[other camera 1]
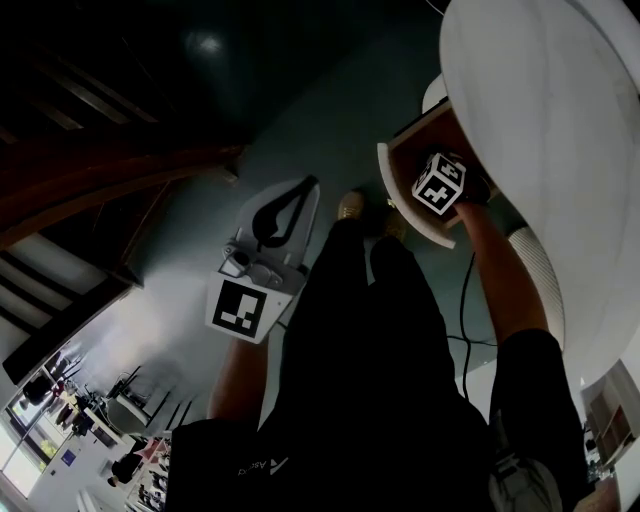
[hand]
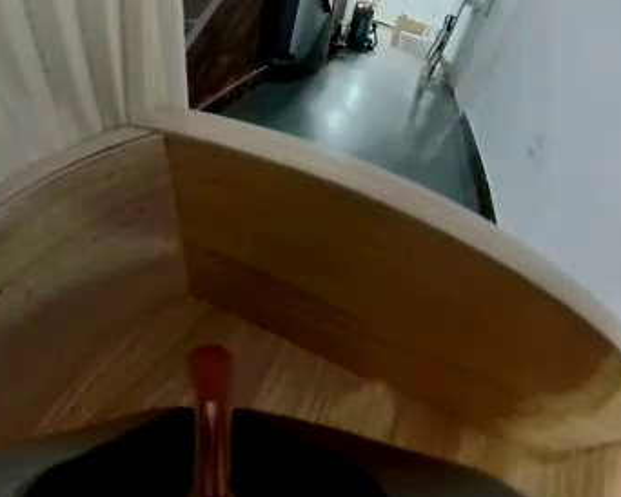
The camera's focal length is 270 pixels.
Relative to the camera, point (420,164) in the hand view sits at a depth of 1.69 meters.
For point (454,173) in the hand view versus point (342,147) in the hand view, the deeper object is point (454,173) in the hand view.
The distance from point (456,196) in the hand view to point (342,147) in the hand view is 0.71 meters.
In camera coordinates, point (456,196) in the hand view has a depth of 1.61 meters.
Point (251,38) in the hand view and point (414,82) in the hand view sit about 2.32 meters from each other.
